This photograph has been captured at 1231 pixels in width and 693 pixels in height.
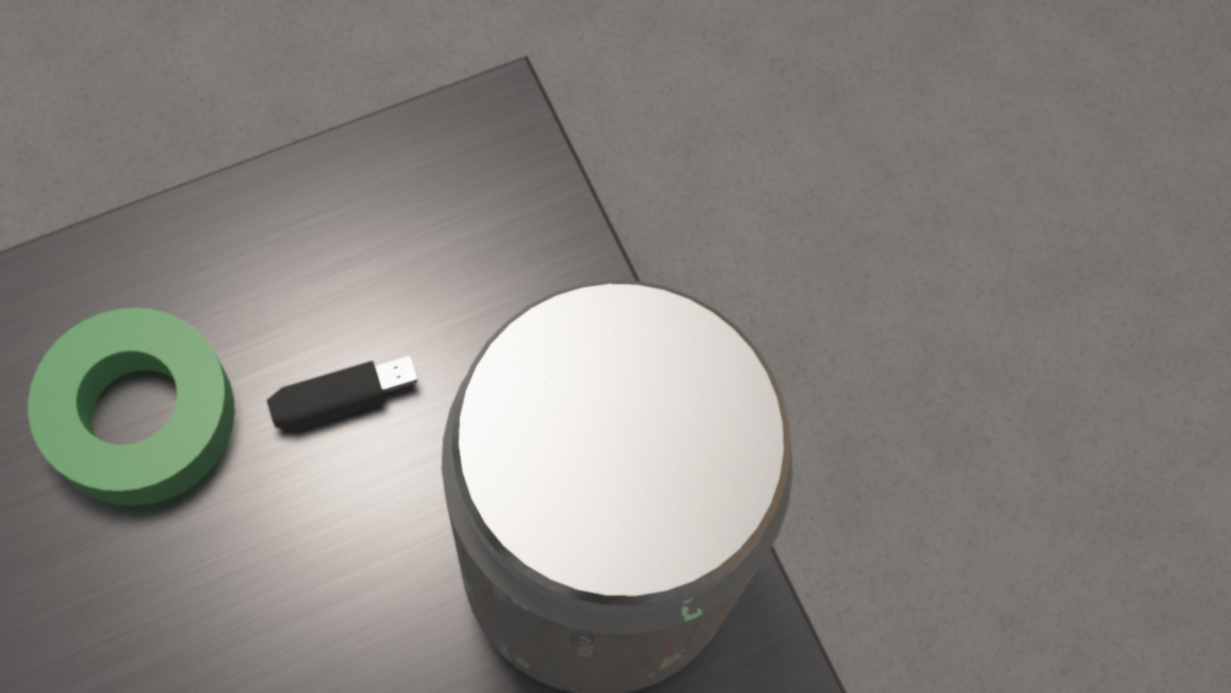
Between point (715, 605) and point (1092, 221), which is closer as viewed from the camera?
point (715, 605)

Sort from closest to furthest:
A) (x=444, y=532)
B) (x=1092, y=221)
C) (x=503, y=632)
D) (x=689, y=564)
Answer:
(x=689, y=564) < (x=503, y=632) < (x=444, y=532) < (x=1092, y=221)

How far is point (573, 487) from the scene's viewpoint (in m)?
0.36

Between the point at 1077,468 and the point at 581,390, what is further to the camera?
the point at 1077,468

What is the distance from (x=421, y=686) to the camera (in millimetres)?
479

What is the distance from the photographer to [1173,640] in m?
1.28

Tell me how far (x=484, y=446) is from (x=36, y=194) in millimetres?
1130

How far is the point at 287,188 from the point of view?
537mm

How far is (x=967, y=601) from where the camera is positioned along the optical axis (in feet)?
4.21

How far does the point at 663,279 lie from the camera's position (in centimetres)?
137.0

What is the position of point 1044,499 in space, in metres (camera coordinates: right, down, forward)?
(0.373, 0.133, 1.316)

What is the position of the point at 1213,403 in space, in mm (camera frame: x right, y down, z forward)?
(535, 51, 1355)

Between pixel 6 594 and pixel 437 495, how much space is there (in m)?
0.14

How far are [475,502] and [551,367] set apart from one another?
39 millimetres

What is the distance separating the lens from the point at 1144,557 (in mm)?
1303

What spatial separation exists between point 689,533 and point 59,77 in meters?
1.22

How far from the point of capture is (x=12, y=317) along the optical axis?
1.689 ft

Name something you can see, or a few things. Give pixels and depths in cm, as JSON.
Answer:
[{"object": "plug", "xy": [338, 393], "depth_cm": 49.8}]
